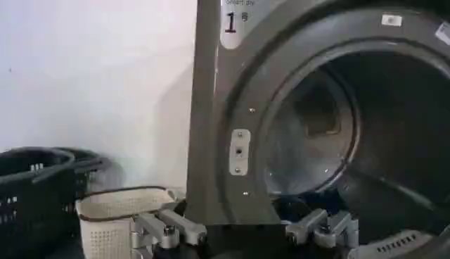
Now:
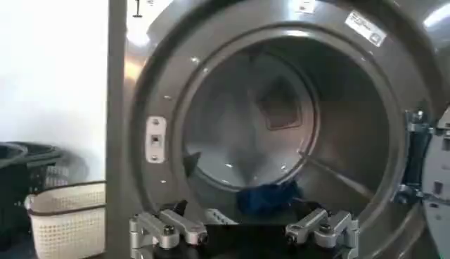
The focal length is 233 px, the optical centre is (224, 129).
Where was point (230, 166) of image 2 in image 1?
[271, 174]
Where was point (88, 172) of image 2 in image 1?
[125, 178]
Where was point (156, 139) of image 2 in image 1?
[240, 151]
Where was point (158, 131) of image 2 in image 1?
[242, 143]
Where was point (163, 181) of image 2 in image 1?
[245, 193]
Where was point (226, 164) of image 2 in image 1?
[266, 171]
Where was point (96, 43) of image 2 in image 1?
[137, 52]
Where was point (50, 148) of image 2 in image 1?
[91, 154]
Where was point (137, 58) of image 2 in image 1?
[228, 74]
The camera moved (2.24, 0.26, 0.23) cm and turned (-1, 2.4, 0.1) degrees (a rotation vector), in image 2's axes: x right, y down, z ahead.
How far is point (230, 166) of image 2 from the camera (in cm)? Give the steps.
In image 1: (271, 174)
Lens distortion: small
Without the rotation = (271, 174) rotated by (1, -2.4, -0.1) degrees = (261, 169)
Parallax in x = 261 - 230 = 31 px
Pixels from centre = 261 - 224 = 37 px
Depth = (focal length · move right - pixels from centre · move ahead) / parallax = (233 · 2.24 - 37 · 0.23) / 31 = (521.92 - 8.51) / 31 = 513.41 / 31 = 16.6 cm
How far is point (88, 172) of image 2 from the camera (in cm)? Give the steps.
In image 1: (125, 178)
Lens distortion: small
Without the rotation = (125, 178) rotated by (1, -2.4, -0.1) degrees = (114, 175)
Parallax in x = 114 - 88 = 26 px
Pixels from centre = 114 - 224 = -110 px
Depth = (focal length · move right - pixels from centre · move ahead) / parallax = (233 · 2.24 - (-110) · 0.23) / 26 = (521.92 - (-25.3)) / 26 = 547.22 / 26 = 21.0 cm
